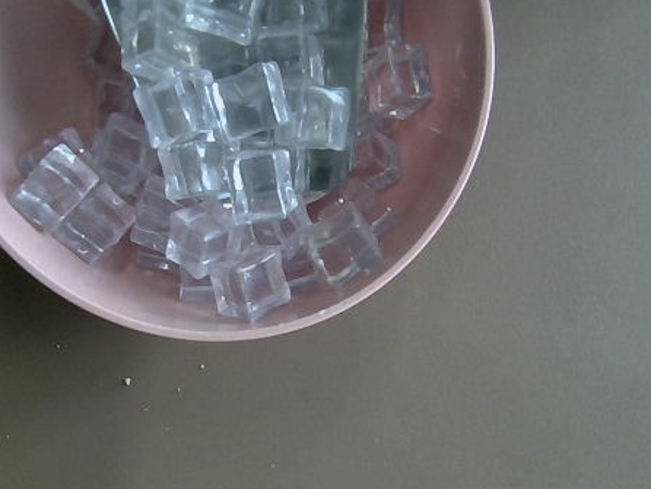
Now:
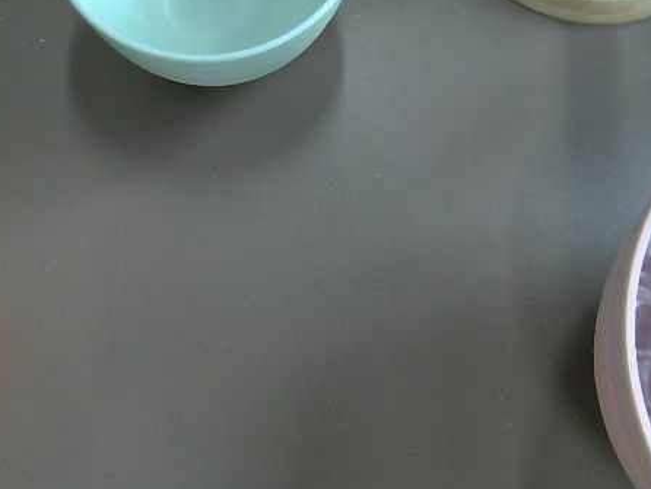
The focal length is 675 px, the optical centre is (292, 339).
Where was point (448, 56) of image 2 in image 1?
out of view
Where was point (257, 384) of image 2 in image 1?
out of view
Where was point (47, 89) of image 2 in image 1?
out of view
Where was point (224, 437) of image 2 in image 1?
out of view
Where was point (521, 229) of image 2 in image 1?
out of view
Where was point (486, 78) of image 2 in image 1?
out of view
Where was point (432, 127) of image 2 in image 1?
out of view
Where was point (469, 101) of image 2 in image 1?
out of view
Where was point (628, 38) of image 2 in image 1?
out of view
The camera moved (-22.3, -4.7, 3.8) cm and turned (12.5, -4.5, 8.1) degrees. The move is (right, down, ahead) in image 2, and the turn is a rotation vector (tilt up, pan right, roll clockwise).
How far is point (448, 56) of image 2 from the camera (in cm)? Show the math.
In image 1: out of view, so can't triangulate
Estimated depth ≈ 33.6 cm
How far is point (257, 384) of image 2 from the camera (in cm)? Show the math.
In image 1: out of view, so can't triangulate
Estimated depth ≈ 31.2 cm
